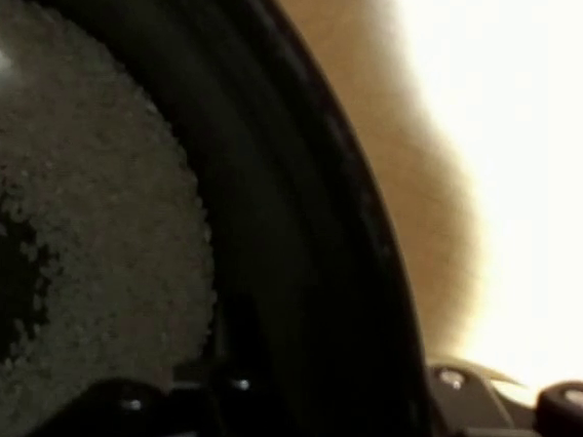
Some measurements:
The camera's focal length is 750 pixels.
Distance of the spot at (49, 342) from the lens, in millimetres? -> About 216 mm.
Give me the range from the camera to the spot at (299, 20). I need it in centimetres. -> It's 24.7 cm away.
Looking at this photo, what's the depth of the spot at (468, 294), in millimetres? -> 276 mm.
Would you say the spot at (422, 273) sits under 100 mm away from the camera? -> No.
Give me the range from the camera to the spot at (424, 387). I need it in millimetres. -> Its depth is about 130 mm.
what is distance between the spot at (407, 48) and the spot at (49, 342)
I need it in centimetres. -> I'd say 14.7 cm.
